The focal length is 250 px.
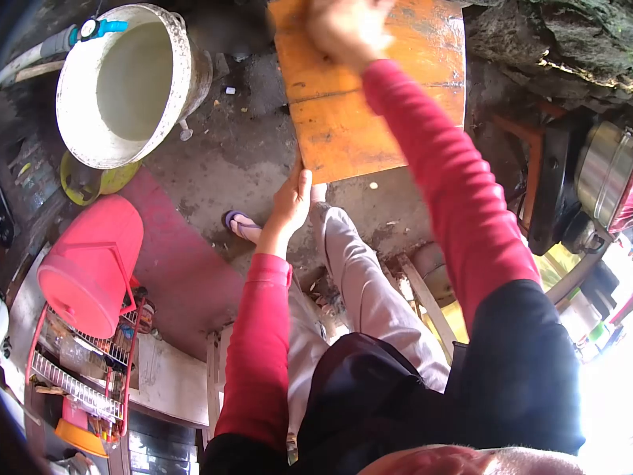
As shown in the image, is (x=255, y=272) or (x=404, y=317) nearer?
(x=255, y=272)

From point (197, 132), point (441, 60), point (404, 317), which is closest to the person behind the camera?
point (441, 60)

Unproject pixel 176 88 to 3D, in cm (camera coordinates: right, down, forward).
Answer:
(-22.2, -22.4, 27.6)

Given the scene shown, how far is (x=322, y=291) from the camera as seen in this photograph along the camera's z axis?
1.16 metres

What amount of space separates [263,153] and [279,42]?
21.94 inches

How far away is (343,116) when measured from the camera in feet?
1.09

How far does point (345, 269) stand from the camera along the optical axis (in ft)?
2.00

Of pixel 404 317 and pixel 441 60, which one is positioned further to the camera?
pixel 404 317

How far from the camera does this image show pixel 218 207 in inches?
34.22

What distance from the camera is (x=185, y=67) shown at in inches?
10.74

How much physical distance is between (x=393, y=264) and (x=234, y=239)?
0.80 m

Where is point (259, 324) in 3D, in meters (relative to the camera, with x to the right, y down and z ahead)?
(-0.082, 0.122, 0.323)

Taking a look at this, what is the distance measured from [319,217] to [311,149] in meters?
0.44

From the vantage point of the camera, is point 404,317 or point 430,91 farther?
point 404,317

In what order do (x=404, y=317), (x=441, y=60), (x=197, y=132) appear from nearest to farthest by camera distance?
1. (x=441, y=60)
2. (x=404, y=317)
3. (x=197, y=132)

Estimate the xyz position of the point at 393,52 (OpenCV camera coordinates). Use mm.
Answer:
(109, -275, 273)

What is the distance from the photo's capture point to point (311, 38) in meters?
0.24

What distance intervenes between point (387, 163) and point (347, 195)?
571 millimetres

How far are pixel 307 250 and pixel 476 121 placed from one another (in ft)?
3.14

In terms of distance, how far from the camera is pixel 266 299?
13.25 inches

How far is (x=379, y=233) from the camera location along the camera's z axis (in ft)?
3.66

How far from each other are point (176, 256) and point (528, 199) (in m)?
1.54

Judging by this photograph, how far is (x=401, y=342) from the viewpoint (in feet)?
1.41
